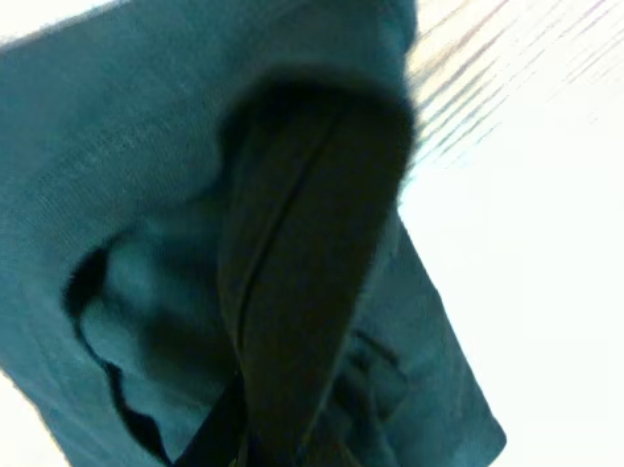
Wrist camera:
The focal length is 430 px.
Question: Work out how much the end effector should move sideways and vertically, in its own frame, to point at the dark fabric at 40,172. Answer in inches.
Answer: left: 3.2 and up: 1.1

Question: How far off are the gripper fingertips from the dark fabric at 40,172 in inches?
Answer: 4.5

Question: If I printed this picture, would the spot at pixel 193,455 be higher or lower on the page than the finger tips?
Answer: lower

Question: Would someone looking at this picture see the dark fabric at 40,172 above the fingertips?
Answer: yes

